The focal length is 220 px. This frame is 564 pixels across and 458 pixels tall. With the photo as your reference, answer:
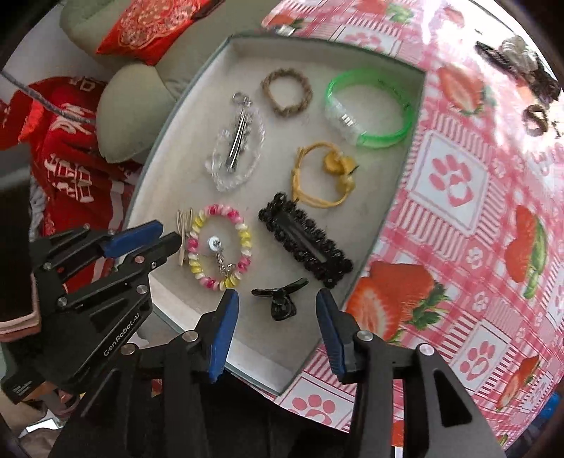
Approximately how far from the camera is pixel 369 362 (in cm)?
6.1

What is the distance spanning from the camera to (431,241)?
13.8 centimetres

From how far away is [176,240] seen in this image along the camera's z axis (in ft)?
0.528

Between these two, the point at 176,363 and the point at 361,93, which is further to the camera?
the point at 361,93

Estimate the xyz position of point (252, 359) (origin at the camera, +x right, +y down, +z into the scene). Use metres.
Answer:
(-0.021, 0.103, 0.168)

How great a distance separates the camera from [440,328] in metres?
0.133

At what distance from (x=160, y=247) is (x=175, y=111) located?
13.9 cm

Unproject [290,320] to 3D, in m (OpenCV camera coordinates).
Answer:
(0.012, 0.065, 0.167)

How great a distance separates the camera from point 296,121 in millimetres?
165

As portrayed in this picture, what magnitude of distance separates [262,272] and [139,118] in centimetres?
48.1

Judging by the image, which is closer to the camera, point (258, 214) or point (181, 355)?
point (181, 355)

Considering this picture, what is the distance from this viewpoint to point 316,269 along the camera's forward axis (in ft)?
0.520

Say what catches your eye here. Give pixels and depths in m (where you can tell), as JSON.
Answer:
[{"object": "black lace clip", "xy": [305, 243]}, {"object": "pink-yellow bead bracelet", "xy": [220, 247]}, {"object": "grey-lined tray", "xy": [388, 197]}, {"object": "pink strawberry-print tablecloth", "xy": [458, 211], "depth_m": 0.130}, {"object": "green bangle", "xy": [370, 106]}]

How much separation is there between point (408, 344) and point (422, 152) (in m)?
0.161

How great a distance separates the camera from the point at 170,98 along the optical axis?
369 mm

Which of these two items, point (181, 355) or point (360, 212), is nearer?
point (181, 355)

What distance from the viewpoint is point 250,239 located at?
17.4 centimetres

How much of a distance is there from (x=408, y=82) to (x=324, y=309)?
0.639 feet
